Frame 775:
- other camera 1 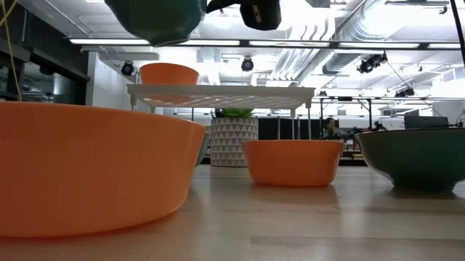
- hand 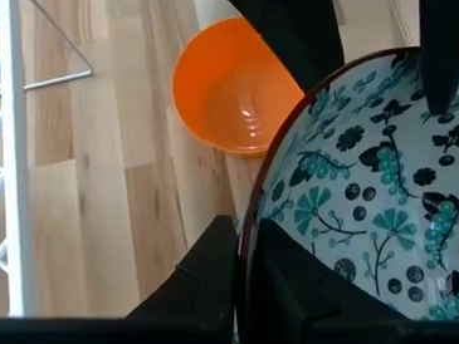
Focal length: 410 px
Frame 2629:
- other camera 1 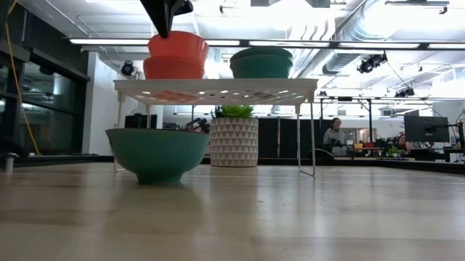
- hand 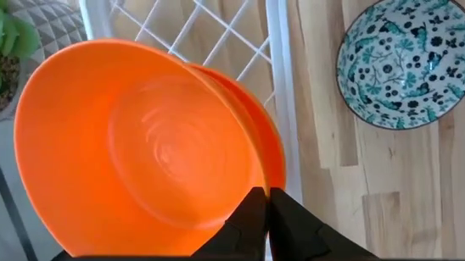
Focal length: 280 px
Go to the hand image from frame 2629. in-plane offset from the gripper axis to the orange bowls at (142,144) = left: 68 mm and up: 8 mm
